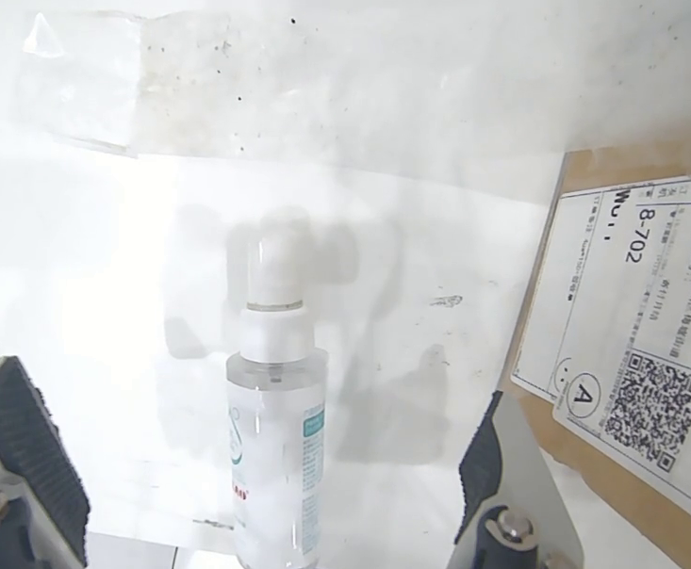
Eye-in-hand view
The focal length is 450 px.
The distance between the lens and the spray bottle near (277, 474) is 16.3 cm.
Weighing pixel (139, 54) against pixel (533, 73) for camera distance, the nearer is pixel (139, 54).
Measured from the camera, pixel (435, 348) is 20.4 cm away.
The depth of pixel (345, 328) is 19.5 cm.
From the lens, pixel (412, 131) is about 18.7 cm away.
Relative to the camera, pixel (47, 71) sits at a depth of 15.9 cm.
